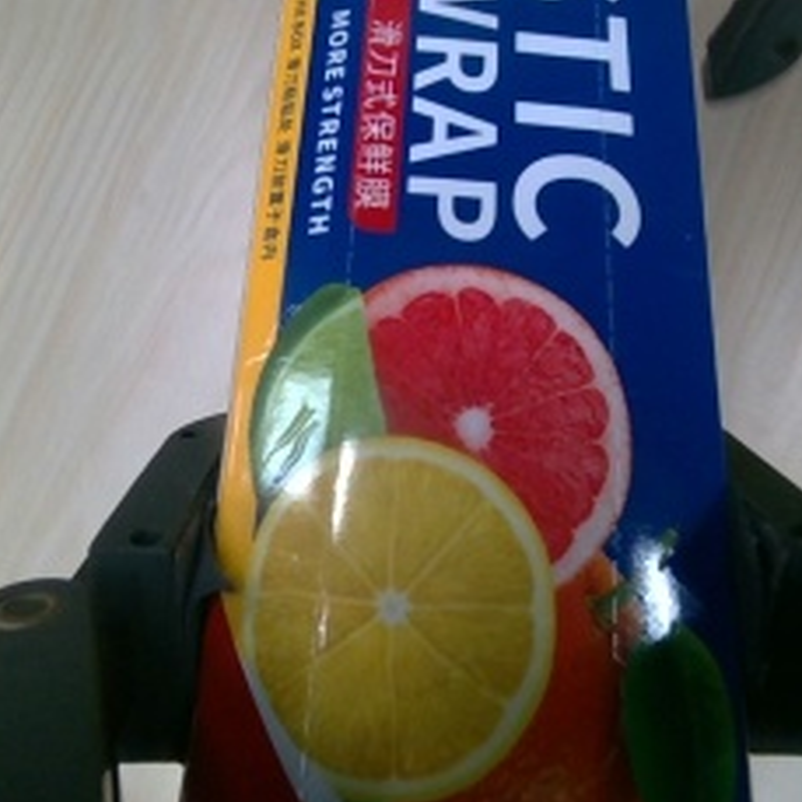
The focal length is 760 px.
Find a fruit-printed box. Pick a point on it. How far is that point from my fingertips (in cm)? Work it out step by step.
Where the fingertips would meet: pixel (432, 467), depth ≈ 11.4 cm
Fruit-printed box: pixel (474, 677), depth ≈ 7.4 cm
Ahead = object depth − fingertip depth = 7.4 − 11.4 = -4.0 cm
Right of the fingertips ≈ 0.1 cm
Down from the fingertips ≈ 1.8 cm
Total distance = √(ahead² + right² + down²) = √((-4.0)² + 0.1² + 1.8²) = 4.4 cm
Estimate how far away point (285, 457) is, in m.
0.080
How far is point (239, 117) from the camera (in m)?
0.243
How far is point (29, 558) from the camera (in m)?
0.230
